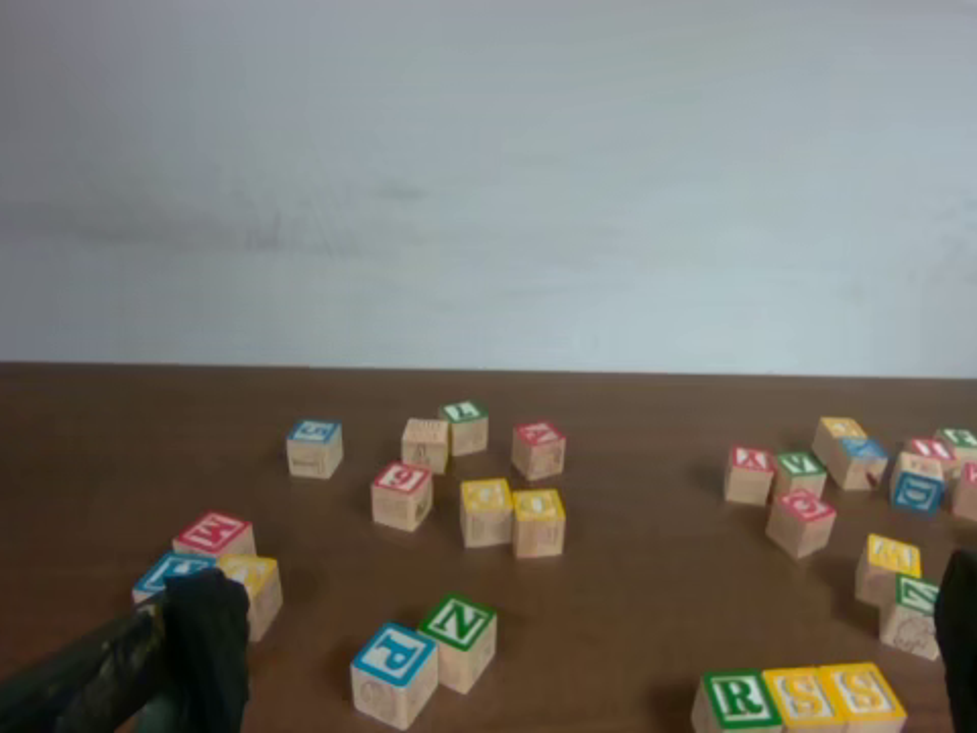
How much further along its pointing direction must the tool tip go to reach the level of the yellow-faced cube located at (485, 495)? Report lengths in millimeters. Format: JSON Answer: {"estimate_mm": 276}
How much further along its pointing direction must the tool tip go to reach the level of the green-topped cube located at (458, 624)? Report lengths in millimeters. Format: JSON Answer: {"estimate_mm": 169}
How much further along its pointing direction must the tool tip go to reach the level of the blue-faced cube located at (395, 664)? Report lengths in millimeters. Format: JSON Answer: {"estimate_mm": 143}
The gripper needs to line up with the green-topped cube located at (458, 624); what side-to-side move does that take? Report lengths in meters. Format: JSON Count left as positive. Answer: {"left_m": 0.055}
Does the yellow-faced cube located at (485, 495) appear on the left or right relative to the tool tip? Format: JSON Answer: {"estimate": "left"}
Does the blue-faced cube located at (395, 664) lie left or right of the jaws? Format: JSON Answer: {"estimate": "left"}
